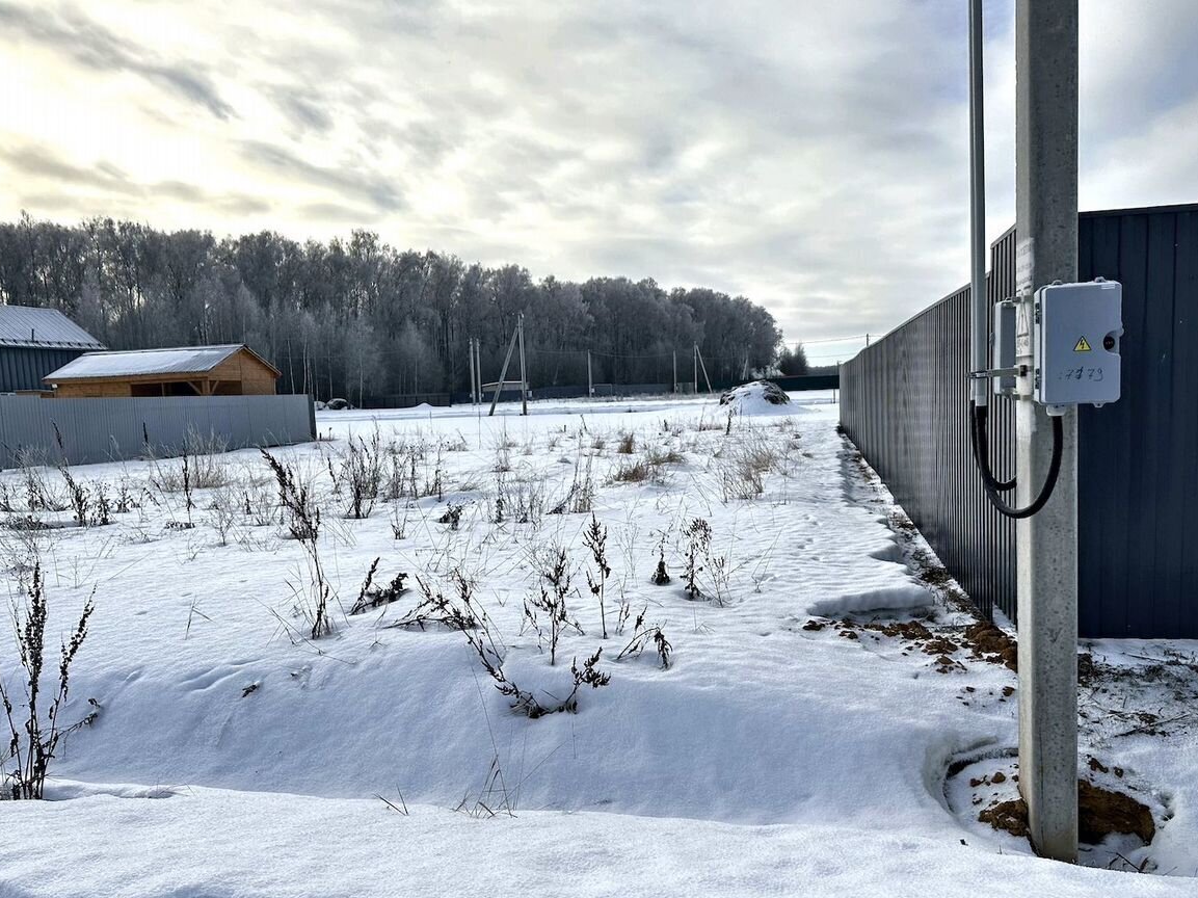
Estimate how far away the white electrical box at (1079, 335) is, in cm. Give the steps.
Opposite edges: (1079, 282), (1079, 405)
Actual size ≈ 36.7 cm
Size in the image = 405 - 282 = 123 px
Focal length ≈ 750 px
Depth = focal length × actual size / size in the image = 750 × 36.7 / 123 = 223.8 cm
